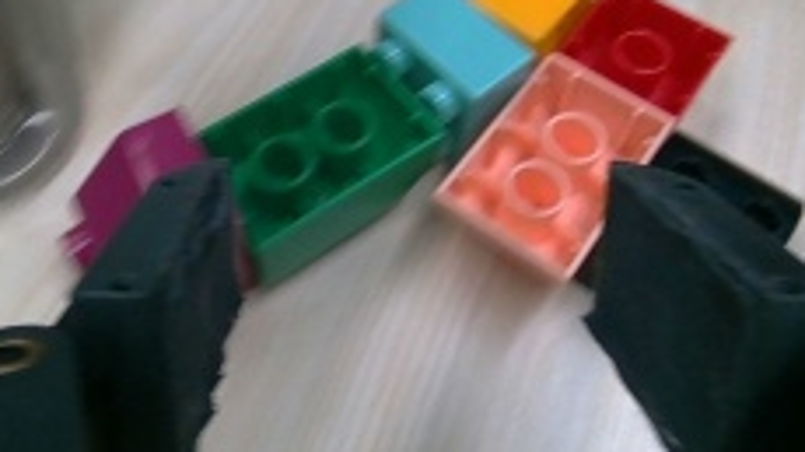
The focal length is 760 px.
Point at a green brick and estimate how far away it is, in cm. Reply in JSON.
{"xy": [323, 148], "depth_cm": 16.5}
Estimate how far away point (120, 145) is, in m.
0.155
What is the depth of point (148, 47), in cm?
20.9
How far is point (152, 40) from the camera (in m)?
0.210
